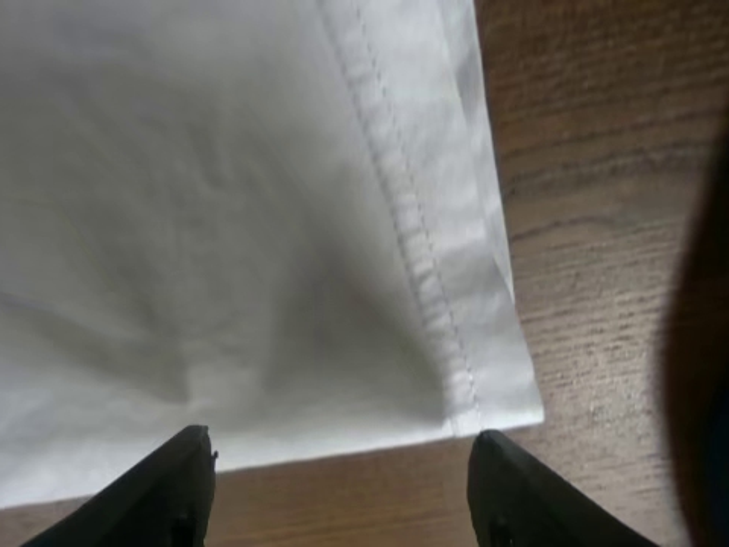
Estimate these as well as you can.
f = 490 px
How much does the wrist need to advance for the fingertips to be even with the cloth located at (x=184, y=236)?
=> 3.6 cm
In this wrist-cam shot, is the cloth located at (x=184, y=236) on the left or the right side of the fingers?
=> left
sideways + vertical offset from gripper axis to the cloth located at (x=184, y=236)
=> left: 3.7 cm / up: 3.1 cm
